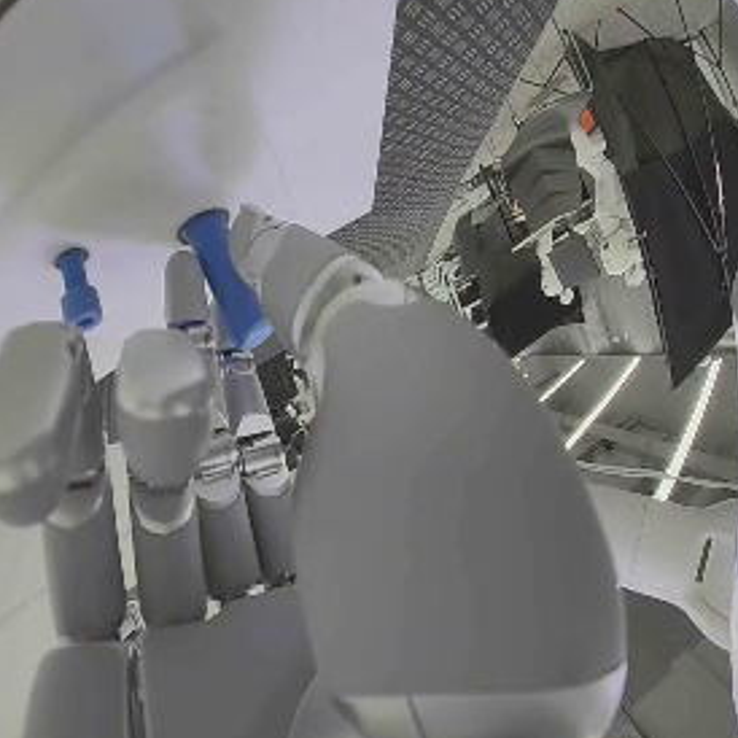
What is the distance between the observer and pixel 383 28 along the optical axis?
8.9 cm

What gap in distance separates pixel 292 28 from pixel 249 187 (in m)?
0.06

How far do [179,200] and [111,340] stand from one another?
104mm

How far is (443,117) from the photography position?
160 mm

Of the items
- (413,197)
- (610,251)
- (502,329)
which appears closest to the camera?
(413,197)

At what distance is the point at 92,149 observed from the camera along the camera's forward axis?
0.213 ft

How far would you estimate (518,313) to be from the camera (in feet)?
8.60

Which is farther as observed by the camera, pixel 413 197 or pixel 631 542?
pixel 631 542

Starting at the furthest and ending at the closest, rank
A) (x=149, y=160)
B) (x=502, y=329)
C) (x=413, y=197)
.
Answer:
(x=502, y=329), (x=413, y=197), (x=149, y=160)

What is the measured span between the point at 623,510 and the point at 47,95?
517mm

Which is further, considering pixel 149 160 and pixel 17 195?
pixel 149 160

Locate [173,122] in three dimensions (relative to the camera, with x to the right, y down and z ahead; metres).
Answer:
(-0.049, -0.051, 0.076)

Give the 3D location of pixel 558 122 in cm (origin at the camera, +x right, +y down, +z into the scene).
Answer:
(71.0, -71.0, 112.5)

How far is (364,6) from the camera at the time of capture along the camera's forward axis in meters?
0.08

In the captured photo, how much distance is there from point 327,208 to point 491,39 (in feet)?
0.34

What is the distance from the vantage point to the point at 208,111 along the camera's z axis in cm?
8.1

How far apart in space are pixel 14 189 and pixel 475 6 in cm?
14.3

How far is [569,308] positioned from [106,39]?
3.10 meters

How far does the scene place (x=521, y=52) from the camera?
5.24 inches

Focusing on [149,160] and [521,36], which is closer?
[149,160]

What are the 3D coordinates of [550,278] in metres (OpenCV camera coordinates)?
(1.325, -0.514, 2.449)

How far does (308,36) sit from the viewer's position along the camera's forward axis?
0.08 m

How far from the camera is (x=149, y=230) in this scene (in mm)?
106
